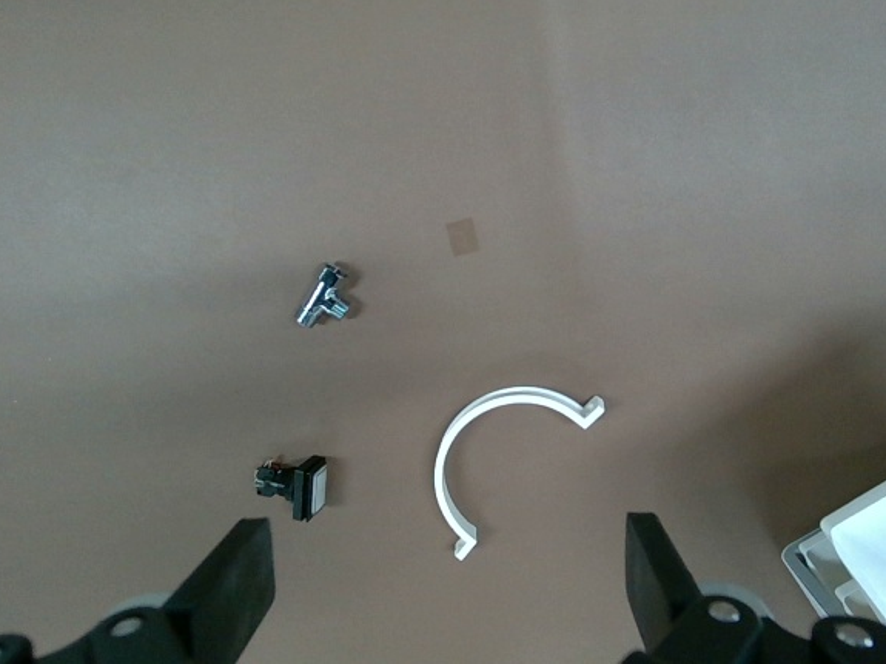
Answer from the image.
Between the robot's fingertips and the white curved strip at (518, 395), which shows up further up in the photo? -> the white curved strip at (518, 395)
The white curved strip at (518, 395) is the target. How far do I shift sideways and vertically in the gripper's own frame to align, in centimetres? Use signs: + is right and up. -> 4, -6
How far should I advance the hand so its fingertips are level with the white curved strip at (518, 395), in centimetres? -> 37
